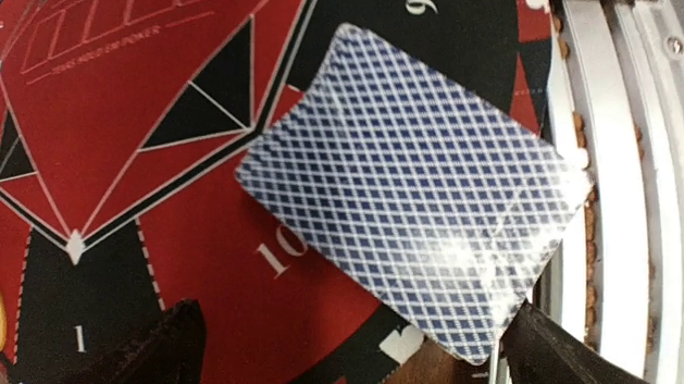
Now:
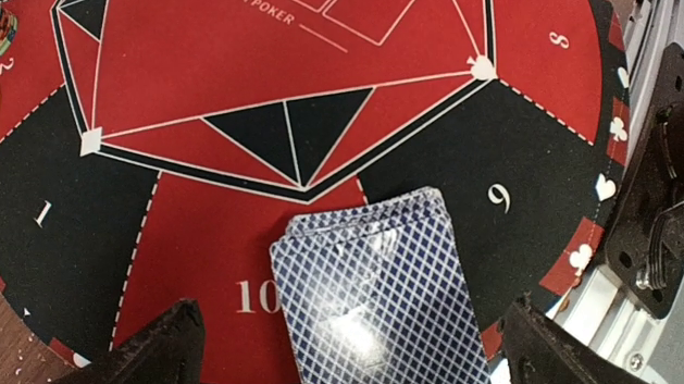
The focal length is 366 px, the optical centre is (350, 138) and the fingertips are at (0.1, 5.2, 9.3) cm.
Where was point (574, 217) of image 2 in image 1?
out of view
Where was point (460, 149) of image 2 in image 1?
out of view
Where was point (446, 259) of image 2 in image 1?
[394, 62]
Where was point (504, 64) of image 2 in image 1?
out of view
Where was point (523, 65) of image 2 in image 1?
out of view
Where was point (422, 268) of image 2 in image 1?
[380, 87]
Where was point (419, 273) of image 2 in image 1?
[381, 94]
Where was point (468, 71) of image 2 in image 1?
out of view
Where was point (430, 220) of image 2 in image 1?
[353, 44]
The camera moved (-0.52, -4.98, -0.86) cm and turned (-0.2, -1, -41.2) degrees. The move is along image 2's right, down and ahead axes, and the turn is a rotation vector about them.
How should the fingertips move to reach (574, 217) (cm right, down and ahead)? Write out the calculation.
Match in image 1: out of view, so can't triangulate
Estimated depth ~ 15.6 cm
Right of the camera ~ 11.2 cm
Down from the camera ~ 3.9 cm
From the fingertips = (right, down, depth) - fingertips = (11.2, 3.9, 15.6) - (0.1, 5.2, 9.3) = (11.1, -1.3, 6.3) cm
Between the fingers? no
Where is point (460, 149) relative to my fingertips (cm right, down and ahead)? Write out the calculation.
Match in image 1: out of view, so can't triangulate
Estimated depth ~ 16.4 cm
Right of the camera ~ 5.1 cm
Down from the camera ~ 0.5 cm
From the fingertips = (right, down, depth) - fingertips = (5.1, 0.5, 16.4) - (0.1, 5.2, 9.3) = (5.0, -4.7, 7.1) cm
Between the fingers? no
